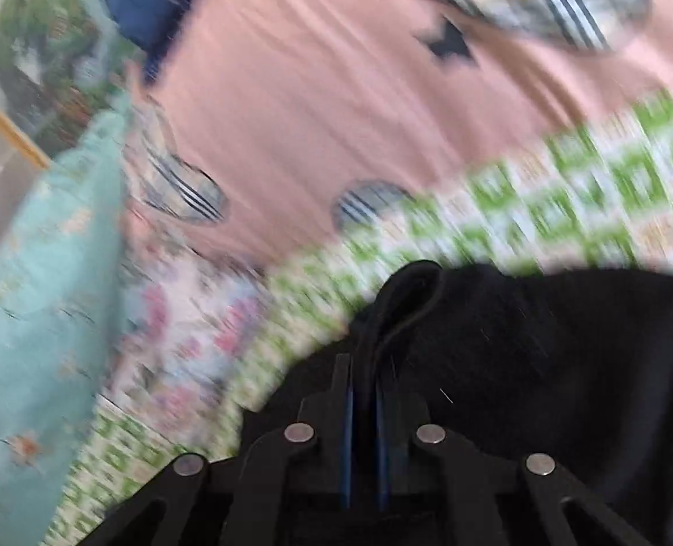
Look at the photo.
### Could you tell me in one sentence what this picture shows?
A black gripper is holding up a fold of black fabric on a bed-like surface with a green and white patterned cover, with pink, floral and turquoise fabrics around it.

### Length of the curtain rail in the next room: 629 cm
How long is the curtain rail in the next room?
629 cm

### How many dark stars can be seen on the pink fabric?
There is one dark star visible.

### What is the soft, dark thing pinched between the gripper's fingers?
It is a piece of black fabric, possibly a garment.

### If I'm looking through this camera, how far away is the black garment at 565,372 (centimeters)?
about 18.4 cm

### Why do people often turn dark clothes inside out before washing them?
It helps reduce fading and wear on the outer side of the fabric.

